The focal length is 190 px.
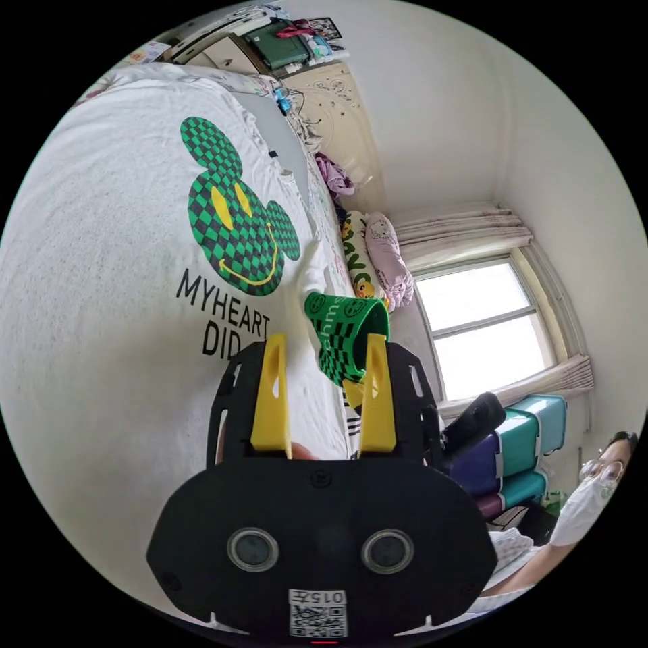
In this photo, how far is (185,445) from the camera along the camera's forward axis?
8.5 centimetres

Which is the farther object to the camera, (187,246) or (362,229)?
(362,229)

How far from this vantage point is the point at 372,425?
67 millimetres

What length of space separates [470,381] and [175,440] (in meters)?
2.251

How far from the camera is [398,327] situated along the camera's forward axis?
6.116 ft

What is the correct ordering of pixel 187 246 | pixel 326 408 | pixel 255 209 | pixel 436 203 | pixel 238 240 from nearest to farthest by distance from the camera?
pixel 187 246
pixel 238 240
pixel 255 209
pixel 326 408
pixel 436 203

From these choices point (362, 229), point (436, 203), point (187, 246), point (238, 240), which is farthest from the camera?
point (436, 203)

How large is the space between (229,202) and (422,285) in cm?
240.2

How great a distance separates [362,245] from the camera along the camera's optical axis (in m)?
1.482

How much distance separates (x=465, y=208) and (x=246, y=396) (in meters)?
3.154

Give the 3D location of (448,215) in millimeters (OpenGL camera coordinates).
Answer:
(1573, 1476, -1877)

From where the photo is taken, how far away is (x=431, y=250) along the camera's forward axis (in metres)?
1.848

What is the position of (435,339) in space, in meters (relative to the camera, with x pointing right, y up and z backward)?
(1.196, -0.111, -1.892)

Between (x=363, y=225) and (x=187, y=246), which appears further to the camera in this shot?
(x=363, y=225)

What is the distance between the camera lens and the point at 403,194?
6.432 feet

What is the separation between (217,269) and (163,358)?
0.319 ft

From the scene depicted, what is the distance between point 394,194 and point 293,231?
2.410 metres

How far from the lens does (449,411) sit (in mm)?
1277

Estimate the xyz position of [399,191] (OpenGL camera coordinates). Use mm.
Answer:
(934, 1770, -1928)

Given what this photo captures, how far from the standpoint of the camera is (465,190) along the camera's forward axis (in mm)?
1721

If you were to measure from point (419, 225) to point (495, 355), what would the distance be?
1.787m

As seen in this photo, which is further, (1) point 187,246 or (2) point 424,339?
(2) point 424,339

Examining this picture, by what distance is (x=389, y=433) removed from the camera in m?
0.063
